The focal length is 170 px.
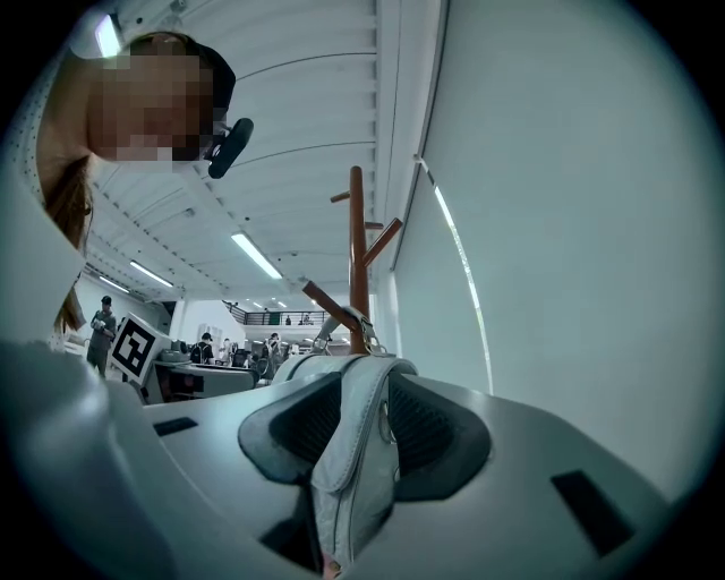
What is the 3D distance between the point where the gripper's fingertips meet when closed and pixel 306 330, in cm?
439.2

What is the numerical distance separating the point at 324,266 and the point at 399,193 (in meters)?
2.061

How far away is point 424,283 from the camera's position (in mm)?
1297

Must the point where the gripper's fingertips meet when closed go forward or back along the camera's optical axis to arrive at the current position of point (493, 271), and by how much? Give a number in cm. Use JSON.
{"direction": "forward", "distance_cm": 42.1}

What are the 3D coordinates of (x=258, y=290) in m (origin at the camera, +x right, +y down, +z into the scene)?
(-2.506, 0.051, 3.762)

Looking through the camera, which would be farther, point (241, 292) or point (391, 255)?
point (241, 292)

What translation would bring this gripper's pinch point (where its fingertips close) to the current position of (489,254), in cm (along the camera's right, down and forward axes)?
(47.5, -17.9, 43.6)

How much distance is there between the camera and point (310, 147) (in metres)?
1.248

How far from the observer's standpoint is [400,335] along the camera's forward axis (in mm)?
2188

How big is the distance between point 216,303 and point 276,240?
3.868 meters

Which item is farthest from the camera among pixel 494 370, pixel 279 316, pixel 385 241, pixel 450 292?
pixel 279 316

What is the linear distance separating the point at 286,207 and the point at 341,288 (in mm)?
2186

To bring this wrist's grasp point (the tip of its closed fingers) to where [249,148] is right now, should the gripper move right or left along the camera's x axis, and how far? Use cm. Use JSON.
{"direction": "left", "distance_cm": 103.0}

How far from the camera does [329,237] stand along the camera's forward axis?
95.70 inches

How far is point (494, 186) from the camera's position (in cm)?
46.6

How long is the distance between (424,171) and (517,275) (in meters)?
1.066

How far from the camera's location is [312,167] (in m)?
1.429

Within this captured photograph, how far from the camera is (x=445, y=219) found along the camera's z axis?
34.19 inches

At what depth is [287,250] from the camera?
8.717 feet

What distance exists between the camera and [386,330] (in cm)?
234.4

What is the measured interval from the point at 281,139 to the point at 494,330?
1971 mm

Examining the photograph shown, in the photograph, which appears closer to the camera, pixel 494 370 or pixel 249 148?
pixel 494 370

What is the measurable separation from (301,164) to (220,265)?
2762 millimetres

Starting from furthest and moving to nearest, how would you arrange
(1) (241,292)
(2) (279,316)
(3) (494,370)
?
1. (2) (279,316)
2. (1) (241,292)
3. (3) (494,370)

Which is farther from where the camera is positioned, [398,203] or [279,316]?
[279,316]

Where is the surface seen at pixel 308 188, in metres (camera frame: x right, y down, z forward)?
(-0.586, -1.079, 1.654)

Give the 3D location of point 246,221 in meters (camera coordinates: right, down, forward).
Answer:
(-1.569, -0.903, 1.965)
